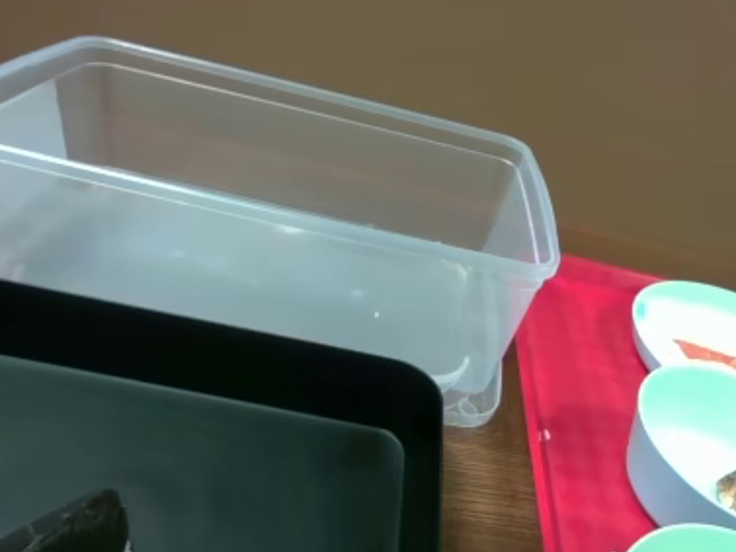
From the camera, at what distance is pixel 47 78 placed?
0.412 metres

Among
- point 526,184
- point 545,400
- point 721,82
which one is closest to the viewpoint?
point 545,400

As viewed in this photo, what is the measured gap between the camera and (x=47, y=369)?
33.3 cm

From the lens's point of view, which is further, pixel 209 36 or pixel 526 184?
pixel 209 36

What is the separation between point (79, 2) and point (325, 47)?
0.684 feet

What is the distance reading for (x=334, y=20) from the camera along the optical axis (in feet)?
1.806

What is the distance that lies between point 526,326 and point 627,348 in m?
0.077

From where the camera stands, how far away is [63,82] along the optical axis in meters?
0.427

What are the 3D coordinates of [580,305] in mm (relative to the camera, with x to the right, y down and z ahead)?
(165, 23, 474)

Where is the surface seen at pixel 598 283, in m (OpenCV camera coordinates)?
(0.190, 0.006, 0.504)

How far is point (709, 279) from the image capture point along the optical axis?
565mm

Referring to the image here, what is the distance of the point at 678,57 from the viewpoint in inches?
20.68

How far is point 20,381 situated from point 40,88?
0.611ft

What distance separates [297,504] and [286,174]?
26.5cm

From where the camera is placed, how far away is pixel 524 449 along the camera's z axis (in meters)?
0.341

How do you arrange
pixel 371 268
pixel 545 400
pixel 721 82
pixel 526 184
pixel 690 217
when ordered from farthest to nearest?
pixel 690 217 → pixel 721 82 → pixel 526 184 → pixel 545 400 → pixel 371 268

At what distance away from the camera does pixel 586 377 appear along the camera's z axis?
400 mm

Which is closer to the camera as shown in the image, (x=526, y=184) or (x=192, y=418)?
(x=192, y=418)

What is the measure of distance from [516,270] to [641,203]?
36.4 centimetres

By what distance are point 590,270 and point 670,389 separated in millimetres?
174

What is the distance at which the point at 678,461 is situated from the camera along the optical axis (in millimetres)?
334

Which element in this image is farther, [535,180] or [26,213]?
[535,180]

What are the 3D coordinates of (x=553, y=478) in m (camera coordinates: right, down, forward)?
(0.098, 0.107, 0.322)
